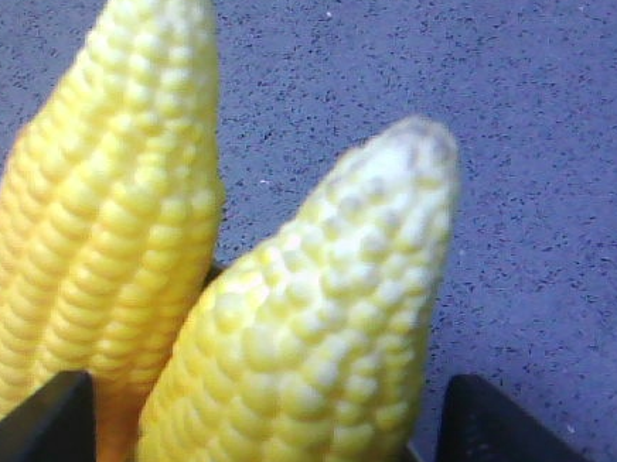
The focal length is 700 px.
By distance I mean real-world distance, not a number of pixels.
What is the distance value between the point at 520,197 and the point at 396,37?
0.119 m

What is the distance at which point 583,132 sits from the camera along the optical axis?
359 millimetres

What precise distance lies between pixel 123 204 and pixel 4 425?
1.61 inches

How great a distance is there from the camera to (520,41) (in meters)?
0.391

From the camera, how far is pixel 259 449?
103mm

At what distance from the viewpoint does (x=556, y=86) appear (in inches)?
14.74

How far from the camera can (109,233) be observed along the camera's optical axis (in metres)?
0.118

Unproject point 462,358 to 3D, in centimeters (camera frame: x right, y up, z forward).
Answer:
(6.5, -5.4, 30.1)

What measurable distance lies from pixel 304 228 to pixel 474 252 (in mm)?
239

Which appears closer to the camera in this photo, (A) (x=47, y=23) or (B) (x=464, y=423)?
(B) (x=464, y=423)

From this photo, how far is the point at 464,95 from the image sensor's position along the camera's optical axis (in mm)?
373

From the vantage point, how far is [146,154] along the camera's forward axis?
115 mm

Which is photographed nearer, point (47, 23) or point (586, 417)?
point (586, 417)

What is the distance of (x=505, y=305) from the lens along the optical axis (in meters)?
0.313

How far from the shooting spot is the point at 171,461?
11.3 cm

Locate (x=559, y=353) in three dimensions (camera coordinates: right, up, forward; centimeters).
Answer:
(10.6, -5.2, 30.1)

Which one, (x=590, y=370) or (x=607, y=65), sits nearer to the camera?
(x=590, y=370)

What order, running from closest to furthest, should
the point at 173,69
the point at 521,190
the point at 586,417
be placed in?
the point at 173,69 → the point at 586,417 → the point at 521,190

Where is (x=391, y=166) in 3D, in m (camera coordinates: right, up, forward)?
(0.011, 0.009, 0.095)

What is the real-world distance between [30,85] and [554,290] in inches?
11.53

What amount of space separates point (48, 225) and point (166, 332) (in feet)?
0.096

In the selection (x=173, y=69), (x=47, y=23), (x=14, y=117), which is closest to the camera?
(x=173, y=69)

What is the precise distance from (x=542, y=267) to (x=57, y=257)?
0.823 ft
